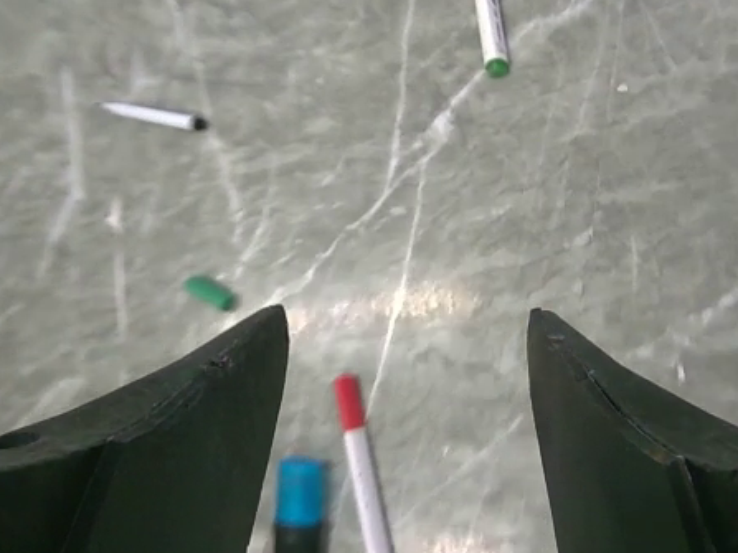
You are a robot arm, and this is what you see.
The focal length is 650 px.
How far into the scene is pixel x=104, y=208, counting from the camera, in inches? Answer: 18.0 in.
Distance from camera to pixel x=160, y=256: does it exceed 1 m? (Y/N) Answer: N.
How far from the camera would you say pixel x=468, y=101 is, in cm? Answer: 36.6 cm.
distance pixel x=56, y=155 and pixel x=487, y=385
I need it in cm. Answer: 34.4 cm.
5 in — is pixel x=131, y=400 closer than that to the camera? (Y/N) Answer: Y.
